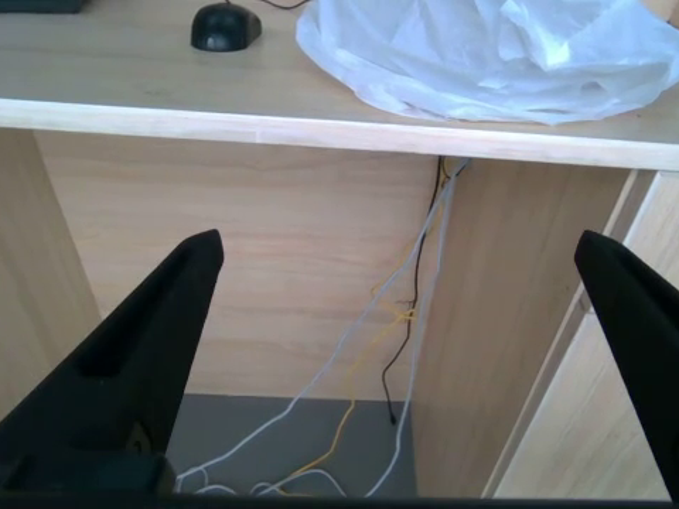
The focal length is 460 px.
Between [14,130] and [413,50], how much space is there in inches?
29.97

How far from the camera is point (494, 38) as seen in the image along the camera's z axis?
0.248 m

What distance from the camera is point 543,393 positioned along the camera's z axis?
453 millimetres

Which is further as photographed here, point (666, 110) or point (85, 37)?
point (85, 37)

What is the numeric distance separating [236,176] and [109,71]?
1.622ft

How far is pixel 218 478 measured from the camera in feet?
3.499

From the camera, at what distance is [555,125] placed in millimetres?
299

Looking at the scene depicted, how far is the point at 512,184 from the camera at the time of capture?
1.807ft

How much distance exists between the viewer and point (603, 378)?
1.418 ft

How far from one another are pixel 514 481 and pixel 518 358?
165 mm

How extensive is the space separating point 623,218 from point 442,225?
0.506 metres

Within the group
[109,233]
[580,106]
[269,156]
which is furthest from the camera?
[109,233]

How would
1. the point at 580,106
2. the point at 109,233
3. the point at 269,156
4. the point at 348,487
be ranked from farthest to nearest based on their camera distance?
the point at 348,487 > the point at 109,233 > the point at 269,156 > the point at 580,106

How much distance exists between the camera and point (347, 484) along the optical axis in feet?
3.473

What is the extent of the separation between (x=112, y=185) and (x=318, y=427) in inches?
28.16

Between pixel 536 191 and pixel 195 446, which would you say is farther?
pixel 195 446

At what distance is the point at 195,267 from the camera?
0.115 m

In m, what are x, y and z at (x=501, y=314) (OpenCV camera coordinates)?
(0.202, 0.077, 0.571)

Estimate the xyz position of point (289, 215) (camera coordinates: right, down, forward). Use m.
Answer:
(-0.098, -0.072, 0.891)

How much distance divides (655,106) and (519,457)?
15.49 inches

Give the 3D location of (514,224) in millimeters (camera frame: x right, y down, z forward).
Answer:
(206, -35, 540)

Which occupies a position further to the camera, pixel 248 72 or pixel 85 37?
pixel 85 37

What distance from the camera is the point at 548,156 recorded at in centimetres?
29.2
